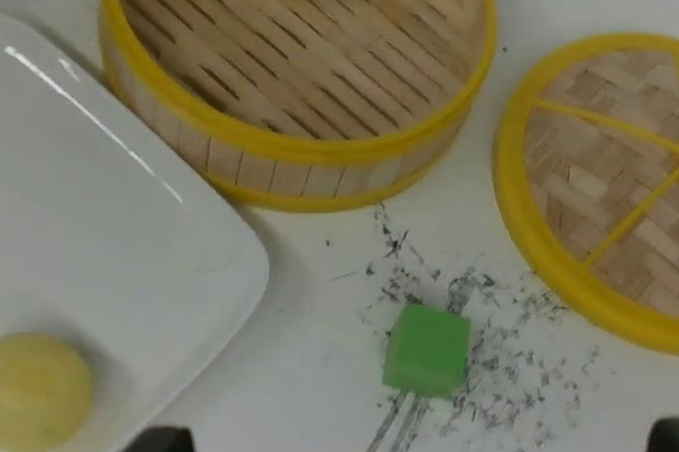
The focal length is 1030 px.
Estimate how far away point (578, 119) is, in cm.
55.5
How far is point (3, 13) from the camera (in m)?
0.55
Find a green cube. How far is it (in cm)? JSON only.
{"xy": [427, 348], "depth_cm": 48.1}
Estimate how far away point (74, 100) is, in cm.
54.2
